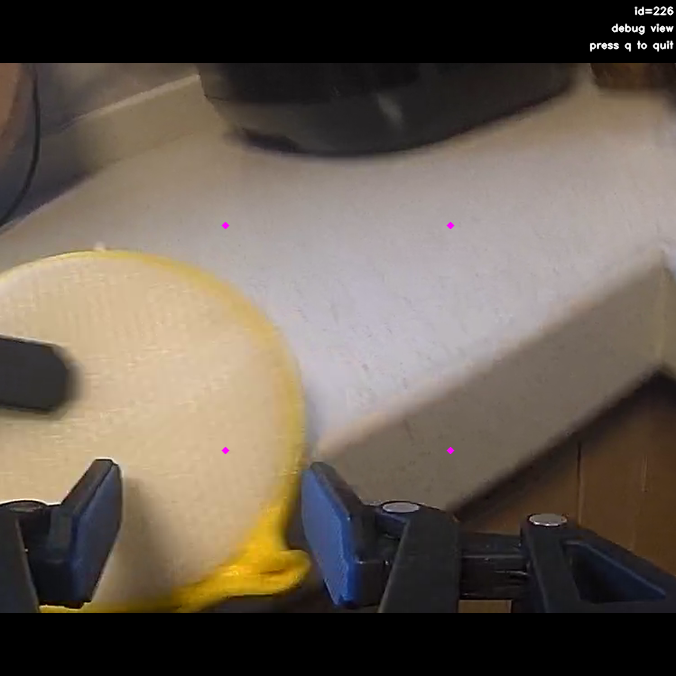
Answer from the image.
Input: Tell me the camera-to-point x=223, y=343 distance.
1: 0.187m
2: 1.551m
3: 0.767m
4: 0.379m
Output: 1
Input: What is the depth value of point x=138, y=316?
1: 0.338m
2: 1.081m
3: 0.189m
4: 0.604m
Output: 3
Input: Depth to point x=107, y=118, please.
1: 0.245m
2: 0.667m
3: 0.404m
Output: 2
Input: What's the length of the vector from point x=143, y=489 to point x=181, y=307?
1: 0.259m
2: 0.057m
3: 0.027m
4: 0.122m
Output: 2
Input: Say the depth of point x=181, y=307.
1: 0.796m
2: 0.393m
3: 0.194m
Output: 3
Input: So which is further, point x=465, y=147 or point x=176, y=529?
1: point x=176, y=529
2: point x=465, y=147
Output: 2
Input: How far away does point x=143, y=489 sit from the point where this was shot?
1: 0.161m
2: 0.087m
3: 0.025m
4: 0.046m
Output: 1
